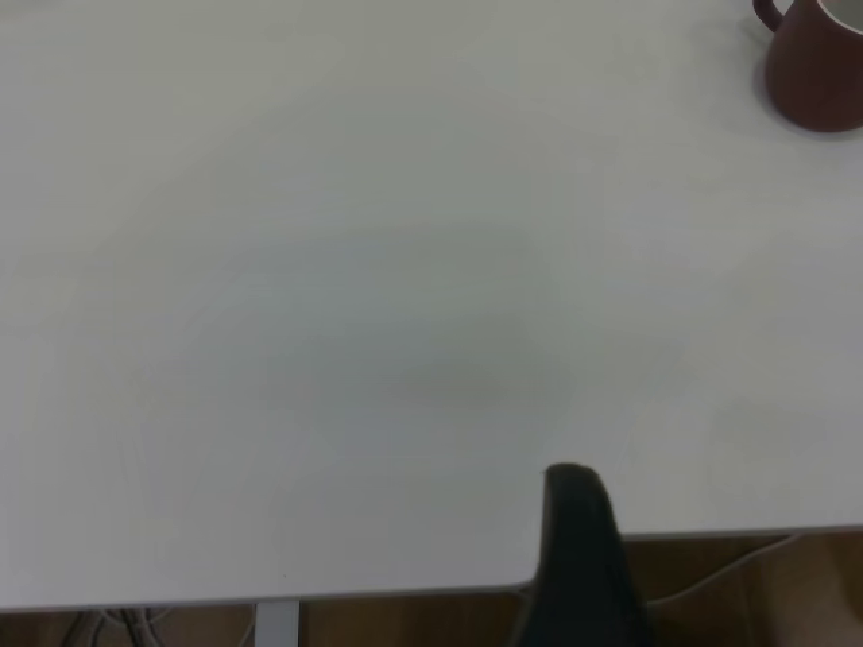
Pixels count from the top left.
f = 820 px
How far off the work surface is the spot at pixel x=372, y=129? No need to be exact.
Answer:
Approximately 0 cm.
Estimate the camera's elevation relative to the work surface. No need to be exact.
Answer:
Approximately 46 cm.
